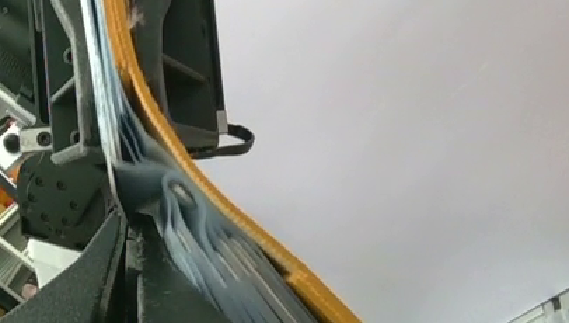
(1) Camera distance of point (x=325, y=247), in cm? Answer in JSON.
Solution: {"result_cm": 73.1}
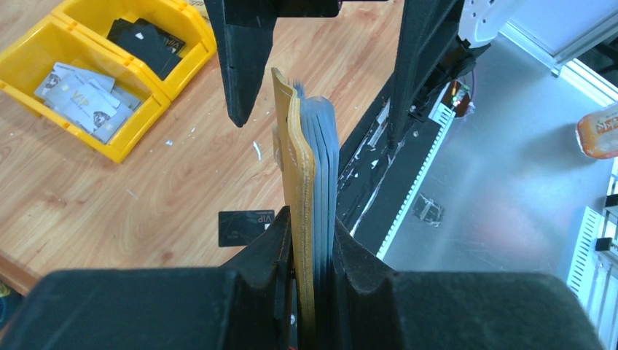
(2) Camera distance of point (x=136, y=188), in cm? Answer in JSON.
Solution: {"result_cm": 45.7}
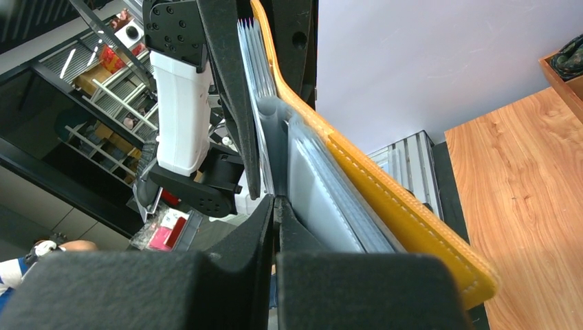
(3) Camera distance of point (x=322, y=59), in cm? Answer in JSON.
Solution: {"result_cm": 60.7}
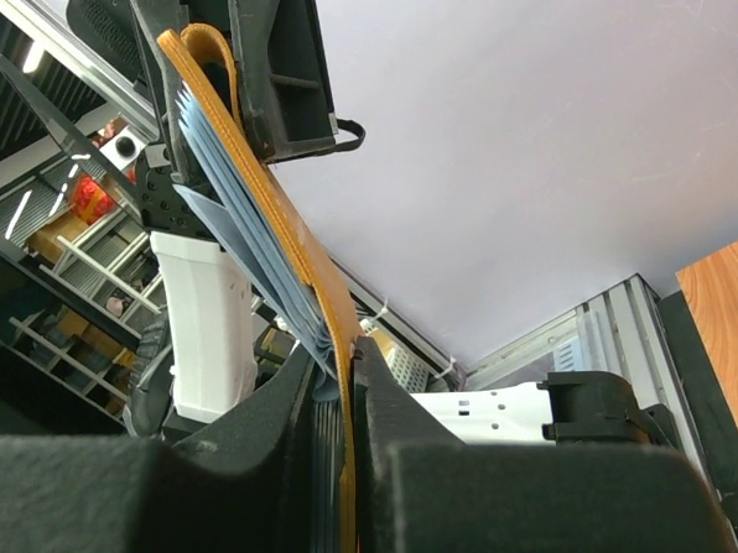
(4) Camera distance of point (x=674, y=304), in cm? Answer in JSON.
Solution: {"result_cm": 61.8}
